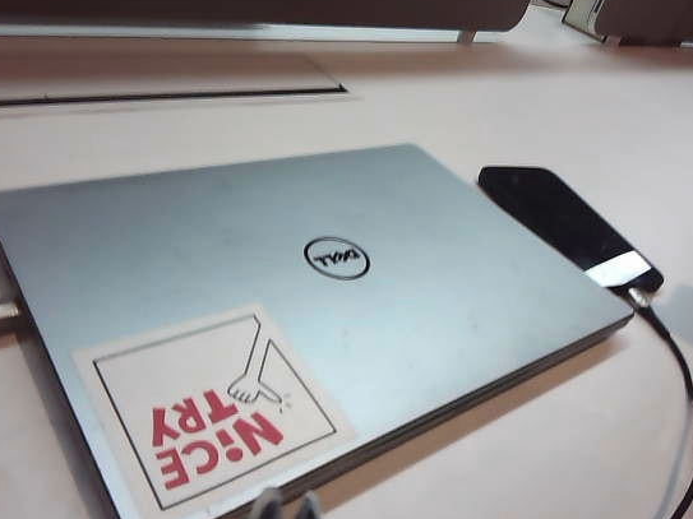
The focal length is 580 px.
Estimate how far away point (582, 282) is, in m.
0.386
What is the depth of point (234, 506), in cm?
21.1
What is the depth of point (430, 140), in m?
0.563
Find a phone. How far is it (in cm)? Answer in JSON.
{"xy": [531, 194], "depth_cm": 49.6}
